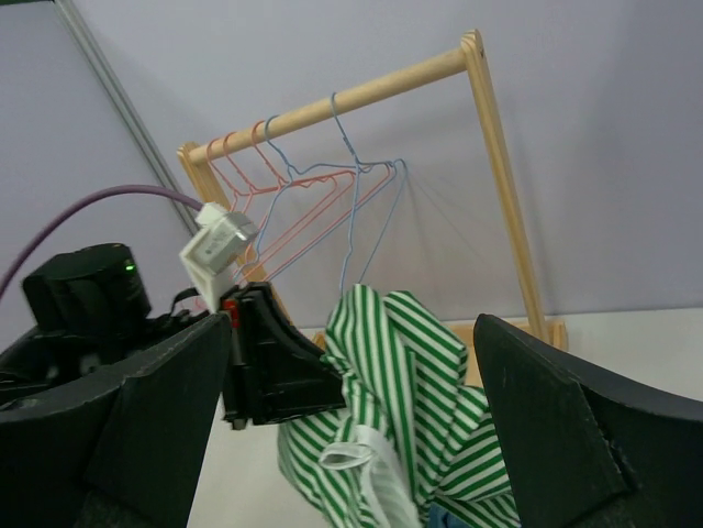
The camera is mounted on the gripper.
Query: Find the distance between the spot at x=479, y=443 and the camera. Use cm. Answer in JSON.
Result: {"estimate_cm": 30.5}
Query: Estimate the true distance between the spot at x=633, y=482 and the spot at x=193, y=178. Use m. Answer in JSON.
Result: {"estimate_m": 0.808}
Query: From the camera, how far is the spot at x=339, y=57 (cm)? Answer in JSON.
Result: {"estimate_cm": 77.1}
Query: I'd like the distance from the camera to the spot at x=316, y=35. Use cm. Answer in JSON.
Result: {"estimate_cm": 76.4}
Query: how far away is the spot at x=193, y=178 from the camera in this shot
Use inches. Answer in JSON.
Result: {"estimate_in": 30.5}
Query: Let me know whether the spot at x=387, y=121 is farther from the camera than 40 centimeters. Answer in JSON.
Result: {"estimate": true}
